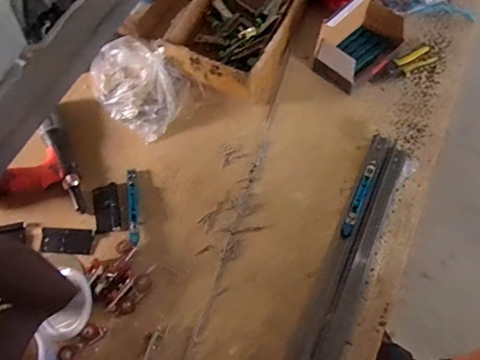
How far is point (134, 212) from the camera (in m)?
0.814
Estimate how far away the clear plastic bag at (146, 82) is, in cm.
92.1
